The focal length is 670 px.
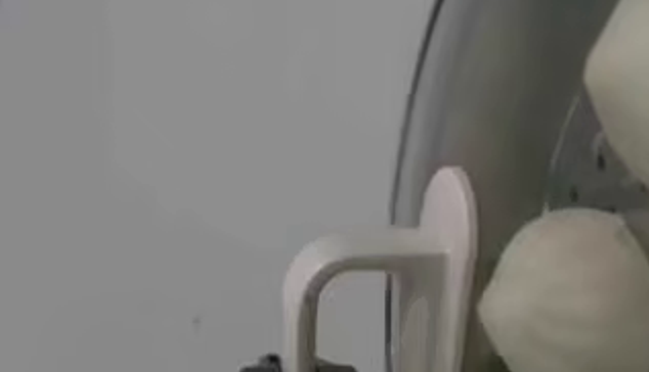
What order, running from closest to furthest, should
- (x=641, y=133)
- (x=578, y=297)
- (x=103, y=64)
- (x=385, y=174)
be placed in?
(x=641, y=133) < (x=578, y=297) < (x=103, y=64) < (x=385, y=174)

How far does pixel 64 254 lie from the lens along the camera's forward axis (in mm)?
464

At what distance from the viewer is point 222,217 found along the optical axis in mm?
474

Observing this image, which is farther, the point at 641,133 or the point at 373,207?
the point at 373,207

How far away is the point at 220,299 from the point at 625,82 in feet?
1.16

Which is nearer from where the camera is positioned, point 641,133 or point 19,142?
point 641,133

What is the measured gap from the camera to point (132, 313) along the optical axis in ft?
1.57

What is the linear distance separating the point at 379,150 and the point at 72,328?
10.10 inches

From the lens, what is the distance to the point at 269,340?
1.617 ft

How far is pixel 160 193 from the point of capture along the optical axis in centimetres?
46.5

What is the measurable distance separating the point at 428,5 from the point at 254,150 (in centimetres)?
15.2

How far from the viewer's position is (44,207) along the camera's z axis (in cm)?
45.7

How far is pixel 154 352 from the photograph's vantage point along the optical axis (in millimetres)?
484

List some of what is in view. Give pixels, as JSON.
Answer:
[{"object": "glass lid", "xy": [469, 58]}]

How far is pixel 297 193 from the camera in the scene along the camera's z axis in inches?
18.80

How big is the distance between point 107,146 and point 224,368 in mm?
185

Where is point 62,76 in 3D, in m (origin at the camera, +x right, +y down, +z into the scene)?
(-0.178, -0.074, 0.444)

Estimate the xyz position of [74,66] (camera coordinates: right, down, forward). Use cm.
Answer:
(-16.9, -8.1, 44.4)
